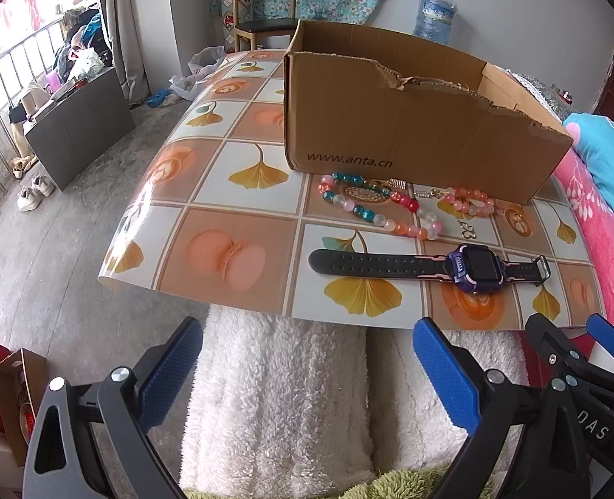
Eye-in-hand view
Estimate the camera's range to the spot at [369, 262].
183 mm
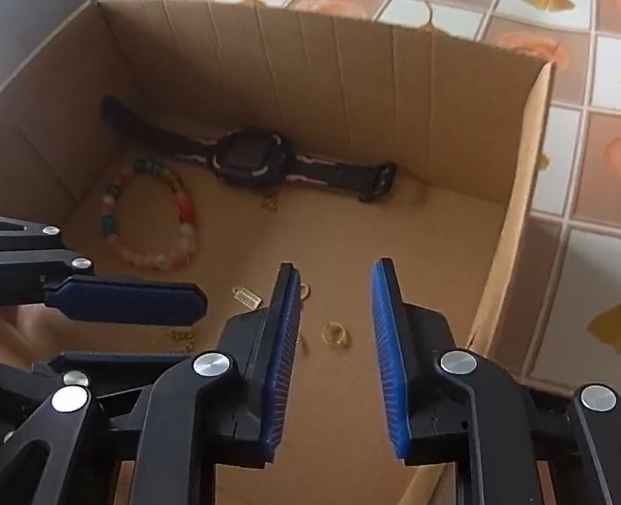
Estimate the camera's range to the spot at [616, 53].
277 mm
